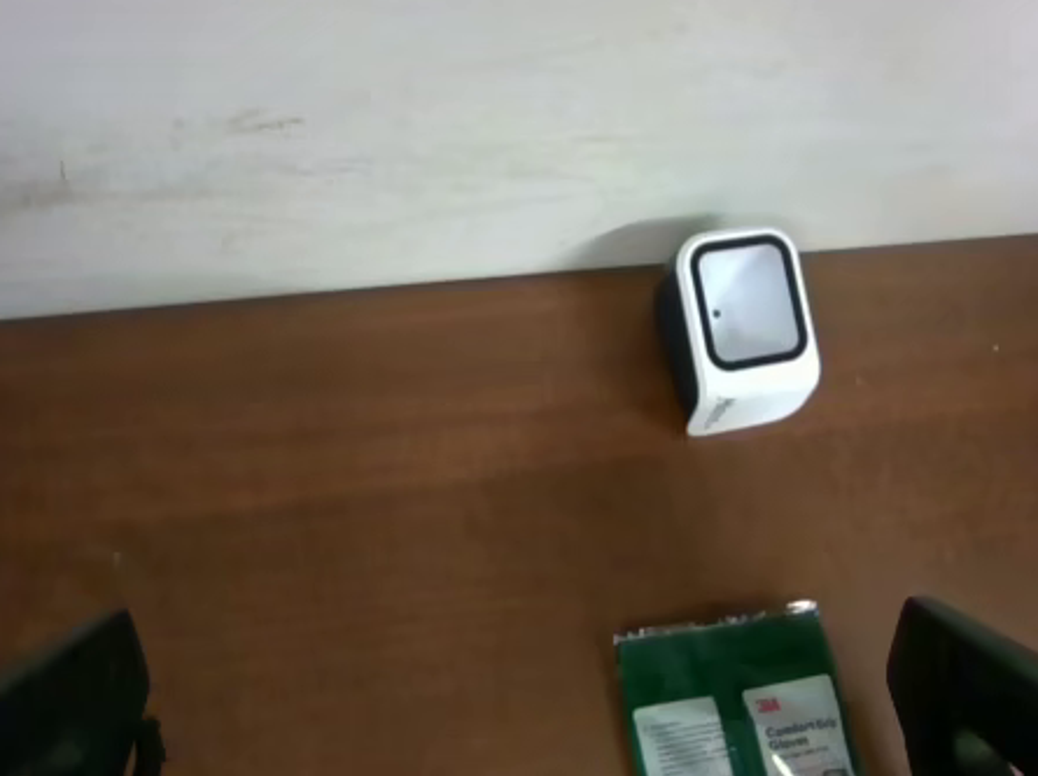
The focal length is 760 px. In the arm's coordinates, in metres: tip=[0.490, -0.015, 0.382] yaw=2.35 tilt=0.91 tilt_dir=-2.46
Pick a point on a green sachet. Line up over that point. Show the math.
Green sachet: pixel (735, 711)
Spot straight below the gripper: (441, 719)
Offset right in the image ≈ 0.180 m
Offset up in the image ≈ 0.006 m
Image right, in the arm's axes = (cos(yaw), sin(yaw)) = (cos(2.35), sin(2.35)) = (-0.703, 0.711)
Image up, in the arm's axes = (-sin(yaw), cos(yaw)) = (-0.711, -0.703)
Move = offset right × image right + offset up × image up = 0.180 × (-0.703, 0.711) + 0.006 × (-0.711, -0.703) = (-0.131, 0.124) m
New position = tip + move = (0.490, -0.015) + (-0.131, 0.124) = (0.359, 0.109) m
Length of the move = √((-0.131)² + 0.124²) = 0.180 m
Lined up to begin with (within 0.02 m)? 0.180 ≥ 0.02, so no
